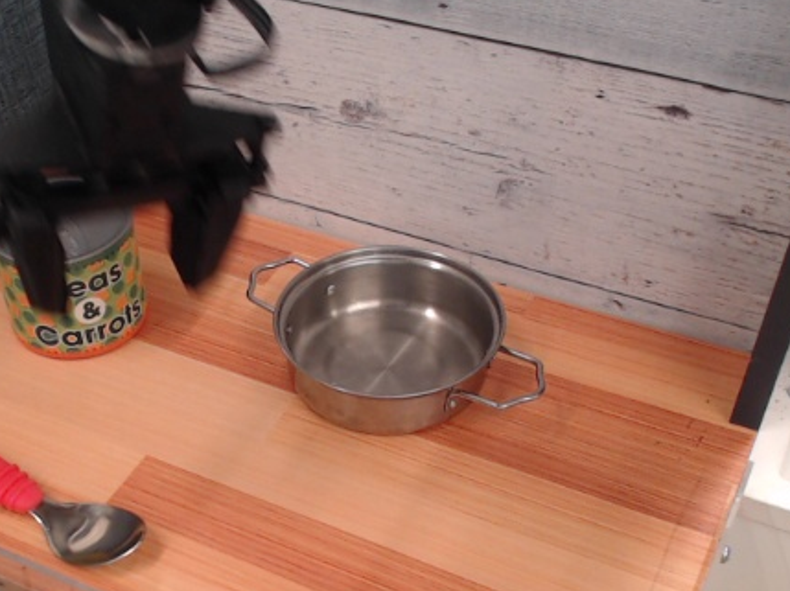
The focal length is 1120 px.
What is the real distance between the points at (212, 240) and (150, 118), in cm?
6.1
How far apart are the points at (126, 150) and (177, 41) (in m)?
0.043
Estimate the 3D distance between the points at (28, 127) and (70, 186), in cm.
2.3
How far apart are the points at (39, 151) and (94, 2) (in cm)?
5.3
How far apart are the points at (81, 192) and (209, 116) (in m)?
0.050
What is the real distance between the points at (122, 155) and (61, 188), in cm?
2.8
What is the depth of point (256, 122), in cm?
37.8
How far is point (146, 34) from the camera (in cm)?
31.6
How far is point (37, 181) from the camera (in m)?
0.358
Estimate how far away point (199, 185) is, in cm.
38.7
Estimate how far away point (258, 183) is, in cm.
39.8
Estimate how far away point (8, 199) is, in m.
0.361
